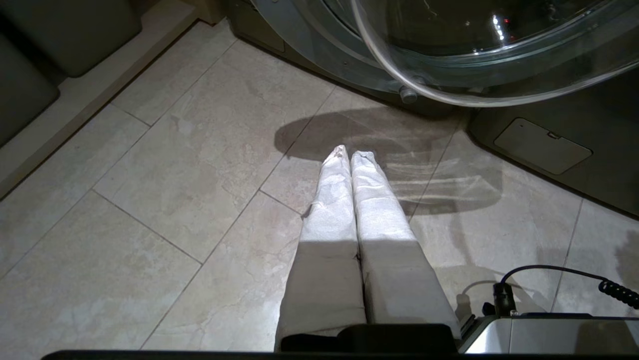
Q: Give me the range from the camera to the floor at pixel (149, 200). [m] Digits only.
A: 0.752
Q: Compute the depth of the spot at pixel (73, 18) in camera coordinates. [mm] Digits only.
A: 734
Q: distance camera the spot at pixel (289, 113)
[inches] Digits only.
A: 33.9
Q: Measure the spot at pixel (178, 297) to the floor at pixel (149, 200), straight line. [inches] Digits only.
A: 9.3
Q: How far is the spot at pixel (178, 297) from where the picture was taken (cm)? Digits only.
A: 66.9
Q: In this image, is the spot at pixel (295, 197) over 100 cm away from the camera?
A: No.
